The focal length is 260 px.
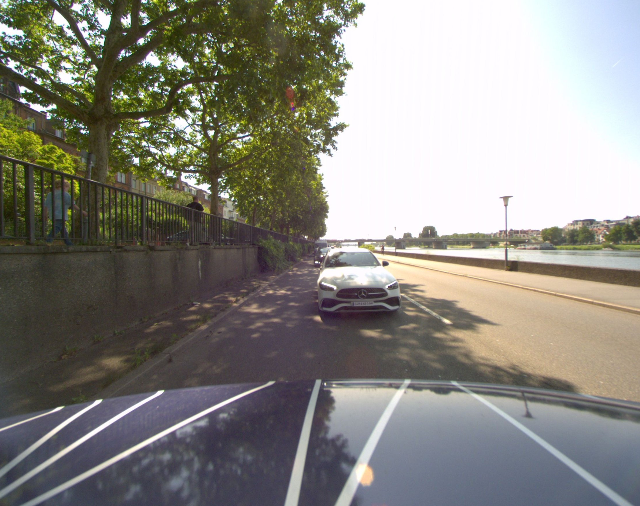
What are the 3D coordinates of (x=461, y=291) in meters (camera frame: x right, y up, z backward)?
(4.99, -1.36, -9.32)

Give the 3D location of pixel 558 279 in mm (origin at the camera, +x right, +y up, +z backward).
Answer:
(9953, -1106, -11073)

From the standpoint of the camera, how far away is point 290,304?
764 cm

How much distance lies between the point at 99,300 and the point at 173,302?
203 cm

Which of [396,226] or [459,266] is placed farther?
[396,226]

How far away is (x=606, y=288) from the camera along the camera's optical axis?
8.99 m

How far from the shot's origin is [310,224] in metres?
42.7

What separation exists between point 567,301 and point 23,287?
443 inches

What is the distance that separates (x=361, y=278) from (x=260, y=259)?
8539 mm

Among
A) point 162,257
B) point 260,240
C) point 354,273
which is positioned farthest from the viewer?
point 260,240

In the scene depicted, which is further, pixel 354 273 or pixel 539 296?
pixel 539 296

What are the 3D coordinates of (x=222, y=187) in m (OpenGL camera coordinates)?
(-8.86, 5.89, -23.70)

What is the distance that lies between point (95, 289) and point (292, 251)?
20818 mm

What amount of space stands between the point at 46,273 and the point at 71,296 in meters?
0.47

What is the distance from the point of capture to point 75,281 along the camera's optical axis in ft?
11.9

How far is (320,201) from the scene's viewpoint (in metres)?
53.1

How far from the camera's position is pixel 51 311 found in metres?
3.29

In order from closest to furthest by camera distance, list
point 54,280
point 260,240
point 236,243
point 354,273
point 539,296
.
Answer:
1. point 54,280
2. point 354,273
3. point 539,296
4. point 236,243
5. point 260,240

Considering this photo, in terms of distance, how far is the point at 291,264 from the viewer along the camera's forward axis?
69.9 ft

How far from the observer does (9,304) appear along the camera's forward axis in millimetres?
2856

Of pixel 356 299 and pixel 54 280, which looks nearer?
pixel 54 280

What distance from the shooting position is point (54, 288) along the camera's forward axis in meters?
3.33

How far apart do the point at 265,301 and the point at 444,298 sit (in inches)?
214
